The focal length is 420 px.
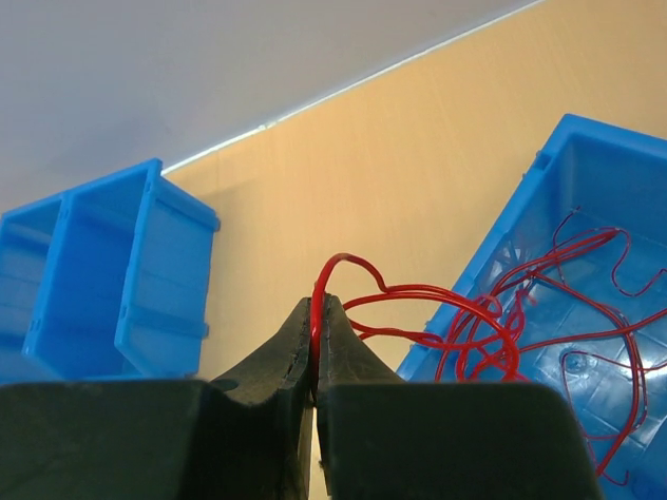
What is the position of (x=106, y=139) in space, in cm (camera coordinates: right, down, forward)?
(-30.5, -14.8, 55.6)

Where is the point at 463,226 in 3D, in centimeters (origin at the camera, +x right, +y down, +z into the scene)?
(12.2, -2.2, 38.9)

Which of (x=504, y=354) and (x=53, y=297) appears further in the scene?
(x=53, y=297)

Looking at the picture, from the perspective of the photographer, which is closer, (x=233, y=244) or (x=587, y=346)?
(x=587, y=346)

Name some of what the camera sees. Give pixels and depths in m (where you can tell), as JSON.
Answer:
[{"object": "blue bin", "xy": [604, 165], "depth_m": 0.266}, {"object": "red cable", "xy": [341, 257]}]

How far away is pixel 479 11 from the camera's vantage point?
443 mm

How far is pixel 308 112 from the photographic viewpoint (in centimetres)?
53.1

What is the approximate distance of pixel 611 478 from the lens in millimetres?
276

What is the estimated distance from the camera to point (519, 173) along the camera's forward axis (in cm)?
38.2

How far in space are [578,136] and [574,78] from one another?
17.7 cm

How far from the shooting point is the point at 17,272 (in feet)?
1.88

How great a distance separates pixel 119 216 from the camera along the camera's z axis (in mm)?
551

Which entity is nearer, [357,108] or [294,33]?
[294,33]

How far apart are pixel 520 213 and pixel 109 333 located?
0.49 metres

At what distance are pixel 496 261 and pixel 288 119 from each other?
364mm

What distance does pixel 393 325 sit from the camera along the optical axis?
38.8 cm

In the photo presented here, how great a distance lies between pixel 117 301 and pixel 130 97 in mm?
255

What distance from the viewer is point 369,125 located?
0.48 metres
